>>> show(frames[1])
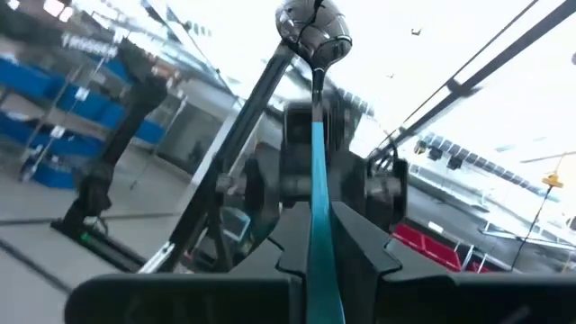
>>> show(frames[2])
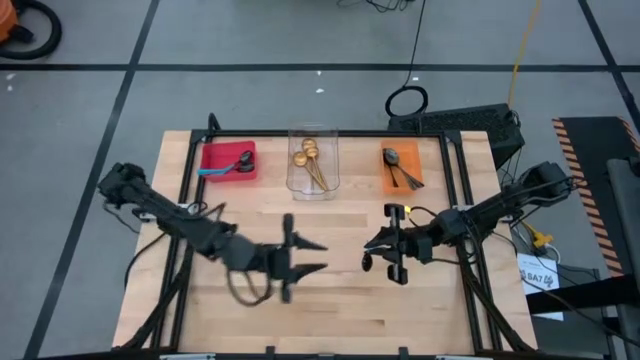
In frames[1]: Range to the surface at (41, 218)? 8.0 feet
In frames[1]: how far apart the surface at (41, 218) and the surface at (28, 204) 0.8 feet
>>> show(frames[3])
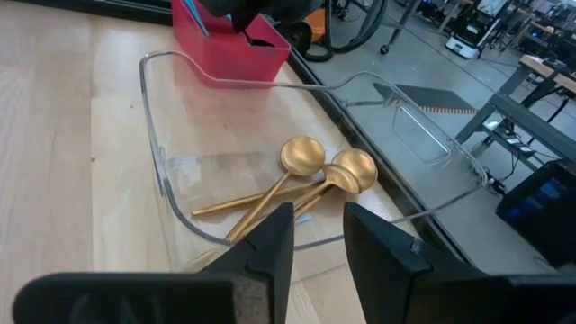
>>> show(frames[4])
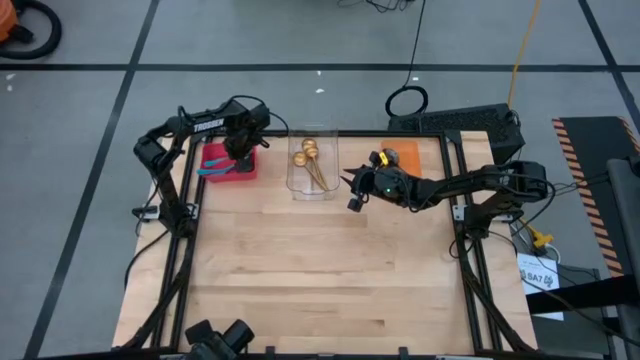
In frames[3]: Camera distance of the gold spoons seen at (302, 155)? 1.0 feet
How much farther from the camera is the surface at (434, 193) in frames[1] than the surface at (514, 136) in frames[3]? 6.3 feet
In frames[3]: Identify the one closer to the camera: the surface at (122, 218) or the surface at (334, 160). the surface at (122, 218)
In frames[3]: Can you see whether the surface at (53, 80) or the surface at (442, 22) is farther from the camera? the surface at (442, 22)
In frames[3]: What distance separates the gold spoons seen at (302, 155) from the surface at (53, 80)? 0.9 feet
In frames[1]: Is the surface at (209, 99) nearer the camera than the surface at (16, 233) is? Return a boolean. false
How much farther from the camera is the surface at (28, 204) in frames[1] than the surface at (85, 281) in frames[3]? 8.3 feet
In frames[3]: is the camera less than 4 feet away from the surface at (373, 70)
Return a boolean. false
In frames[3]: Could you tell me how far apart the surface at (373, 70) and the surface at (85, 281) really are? 11.2 feet
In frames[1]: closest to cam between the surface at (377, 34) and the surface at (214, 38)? the surface at (377, 34)
